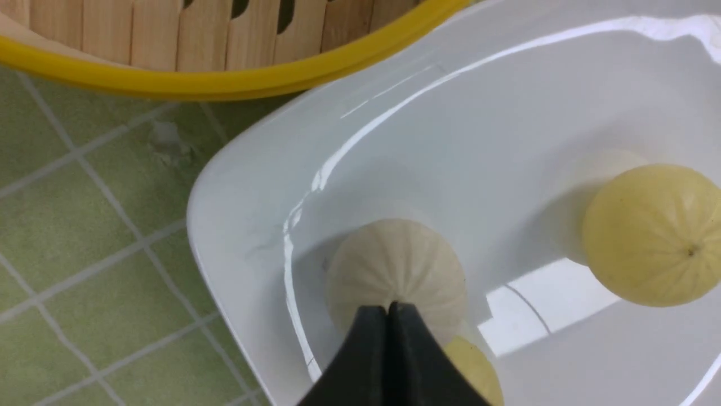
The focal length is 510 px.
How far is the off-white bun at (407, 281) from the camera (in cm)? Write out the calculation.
Actual size: about 5.0 cm
Endpoints: (325, 274), (466, 286)
Size in pixels = sqrt((466 - 325)^2 + (286 - 274)^2) = 142 px
Depth = focal length * actual size / size in pixels = 510 * 5.0 / 142 = 18.0 cm
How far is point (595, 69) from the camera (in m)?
0.196
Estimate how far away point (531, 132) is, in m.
0.200
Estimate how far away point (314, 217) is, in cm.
19.5
